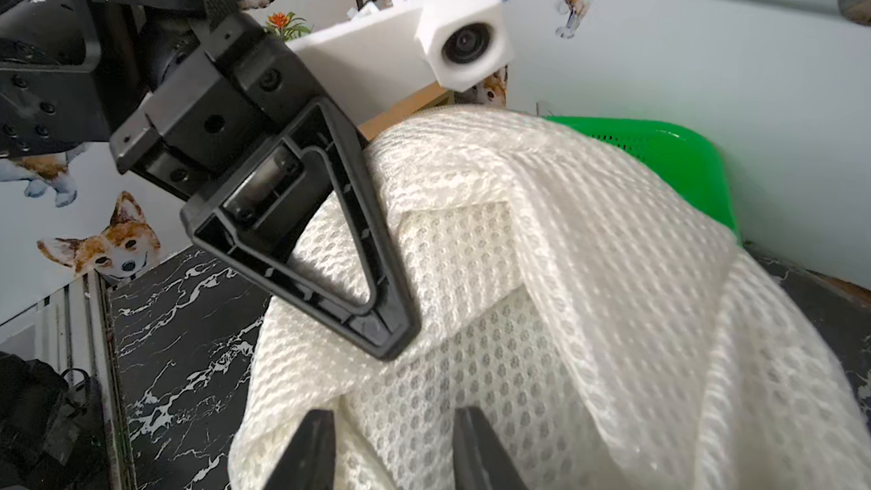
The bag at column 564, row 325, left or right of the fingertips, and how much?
Right: 0.04 m.
